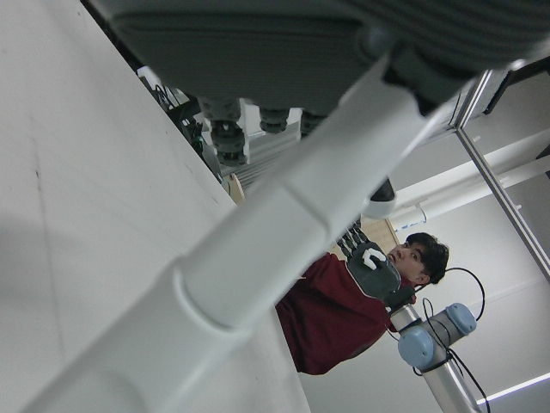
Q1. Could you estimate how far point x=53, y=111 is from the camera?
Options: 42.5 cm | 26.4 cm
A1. 42.5 cm

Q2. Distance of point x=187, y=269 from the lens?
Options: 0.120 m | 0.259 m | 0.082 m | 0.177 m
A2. 0.082 m

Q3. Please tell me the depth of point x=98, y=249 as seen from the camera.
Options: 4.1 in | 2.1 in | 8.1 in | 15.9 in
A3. 15.9 in

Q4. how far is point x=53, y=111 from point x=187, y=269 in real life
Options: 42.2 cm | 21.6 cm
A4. 42.2 cm

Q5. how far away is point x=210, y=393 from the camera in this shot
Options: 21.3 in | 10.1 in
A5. 21.3 in

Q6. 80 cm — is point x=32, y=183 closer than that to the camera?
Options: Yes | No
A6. Yes

